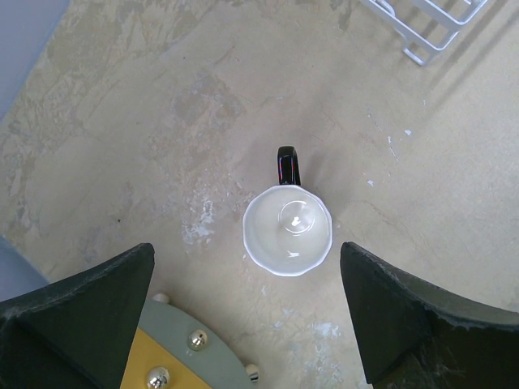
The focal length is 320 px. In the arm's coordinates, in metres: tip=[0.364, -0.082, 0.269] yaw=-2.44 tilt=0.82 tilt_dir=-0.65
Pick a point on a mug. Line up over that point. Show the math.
Mug: pixel (287, 220)
Spot straight below the gripper: (300, 210)
Offset right in the picture ≈ -0.017 m
Offset up in the picture ≈ -0.013 m
Picture right, in the arm's axes = (cos(yaw), sin(yaw)) = (cos(-2.44), sin(-2.44)) = (-0.764, -0.645)
Picture up, in the arm's axes = (-sin(yaw), cos(yaw)) = (0.645, -0.764)
Move = offset right · picture right + offset up · picture up = -0.017 · (-0.764, -0.645) + (-0.013) · (0.645, -0.764) = (0.005, 0.021) m
Target = tip + move = (0.364, -0.082) + (0.005, 0.021) = (0.369, -0.061) m
Length of the move = √(0.005² + 0.021²) = 0.022 m
Lined up before the move (within 0.02 m)? 0.022 ≥ 0.02, so no
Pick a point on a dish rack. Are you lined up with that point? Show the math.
Dish rack: pixel (451, 23)
Spot straight below the gripper: (300, 210)
Offset right in the picture ≈ 0.134 m
Offset up in the picture ≈ 0.165 m
Picture right, in the arm's axes = (cos(yaw), sin(yaw)) = (cos(-2.44), sin(-2.44)) = (-0.764, -0.645)
Picture up, in the arm's axes = (-sin(yaw), cos(yaw)) = (0.645, -0.764)
Move = offset right · picture right + offset up · picture up = 0.134 · (-0.764, -0.645) + 0.165 · (0.645, -0.764) = (0.004, -0.212) m
Target = tip + move = (0.364, -0.082) + (0.004, -0.212) = (0.368, -0.294) m
Length of the move = √(0.004² + (-0.212)²) = 0.212 m
Lined up (within 0.02 m)? 0.212 ≥ 0.02, so no
